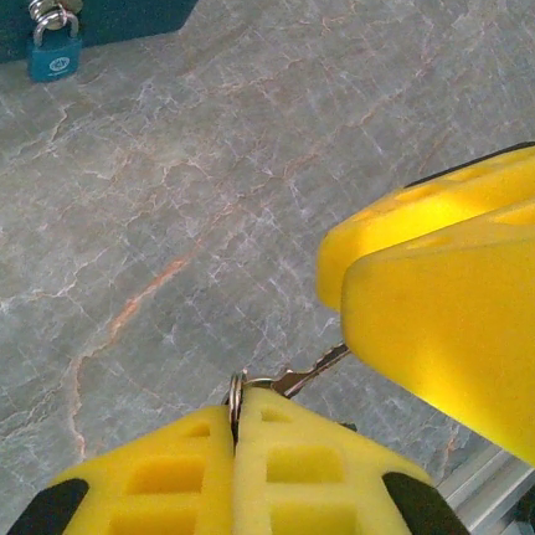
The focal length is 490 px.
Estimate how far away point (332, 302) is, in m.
0.102
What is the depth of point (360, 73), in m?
0.333
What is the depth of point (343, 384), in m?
0.285
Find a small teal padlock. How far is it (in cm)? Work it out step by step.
Position in the image: (55, 50)
Endpoints: (27, 44), (81, 44)
Size in the image = 81 - 27 = 54 px
Real size ≈ 2.4 cm
Distance = focal length * real size / size in the image = 490 * 2.4 / 54 = 21.8 cm
